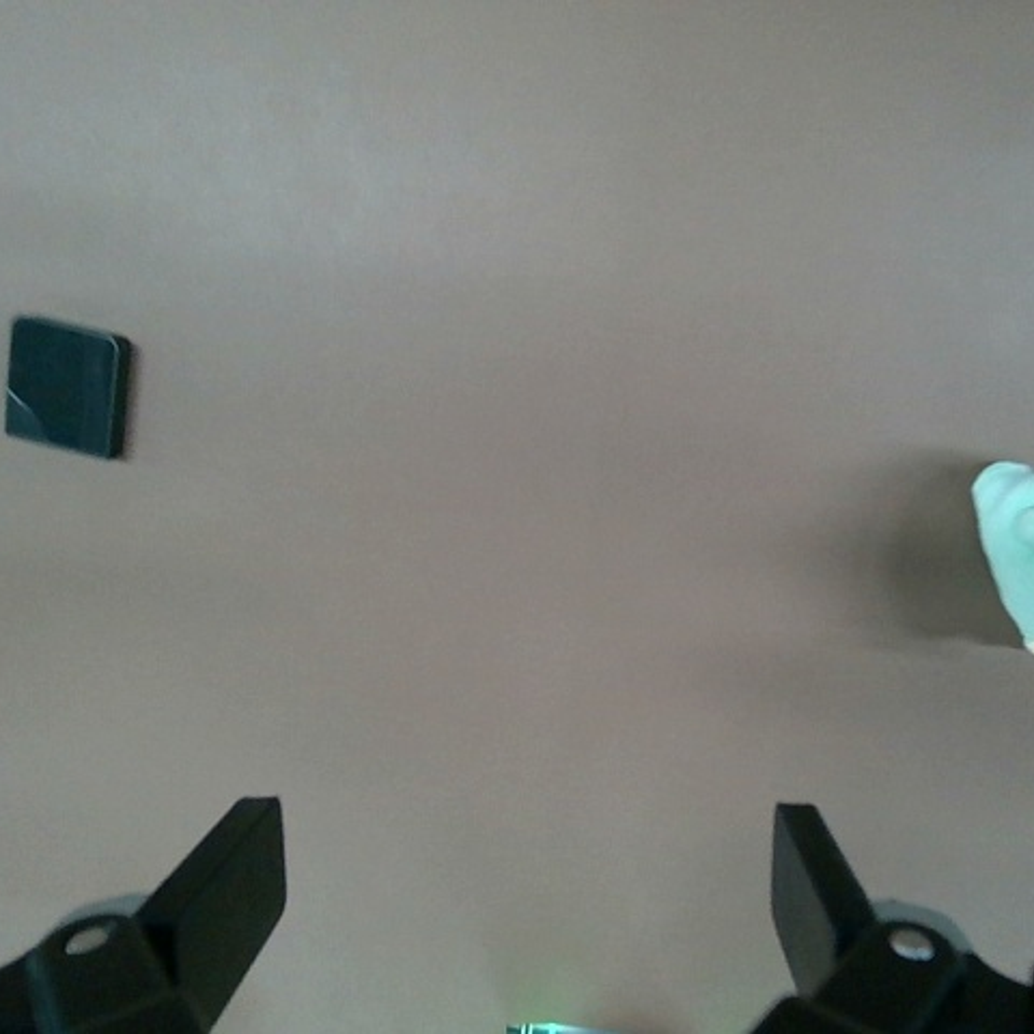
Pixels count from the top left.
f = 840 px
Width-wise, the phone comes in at 0.08m.
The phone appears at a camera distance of 0.55m.
